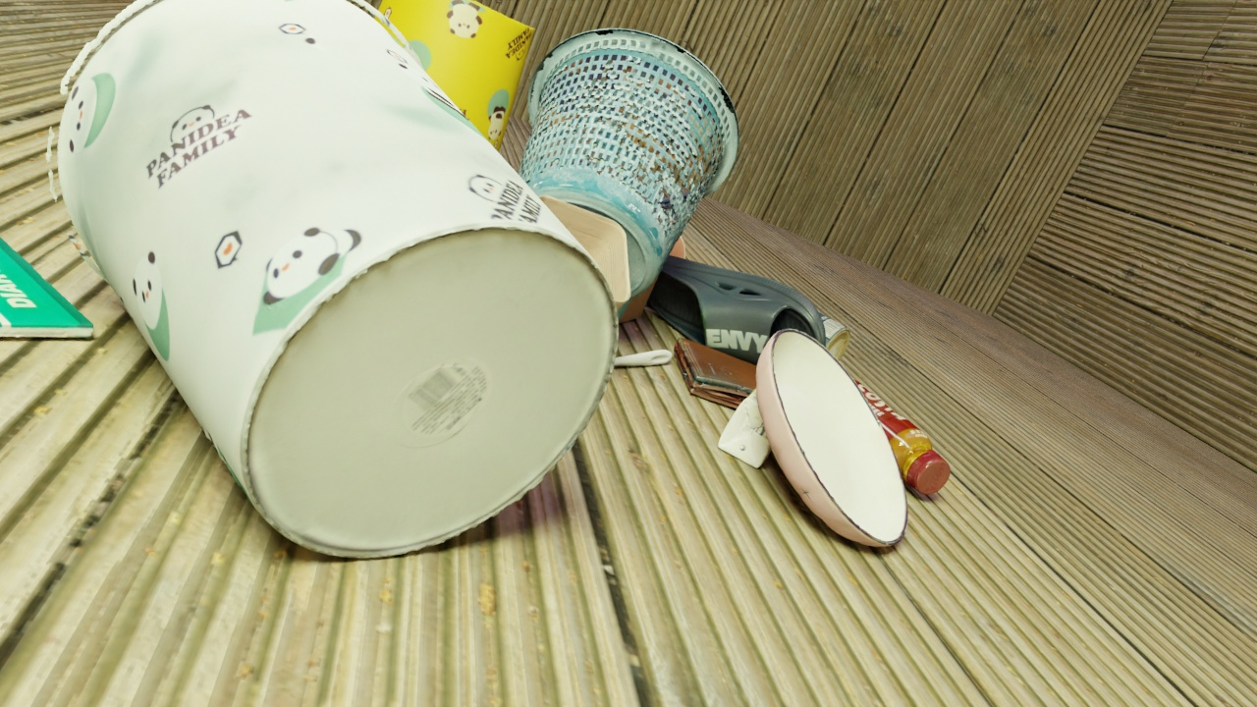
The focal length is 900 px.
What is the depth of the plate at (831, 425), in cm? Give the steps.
Edge pixels: (770, 337), (892, 545)
Real size ≈ 19.8 cm
Size in the image = √((892 − 770)² + (545 − 337)²) = 241 px
Depth = focal length × real size ÷ size in the image = 900 × 19.8 ÷ 241 = 73.9 cm
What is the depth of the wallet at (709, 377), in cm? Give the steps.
Edge pixels: (673, 352), (756, 384)
Real size ≈ 9.2 cm
Size in the image = √((756 − 673)² + (384 − 352)²) = 89 px
Depth = focal length × real size ÷ size in the image = 900 × 9.2 ÷ 89 = 93.0 cm
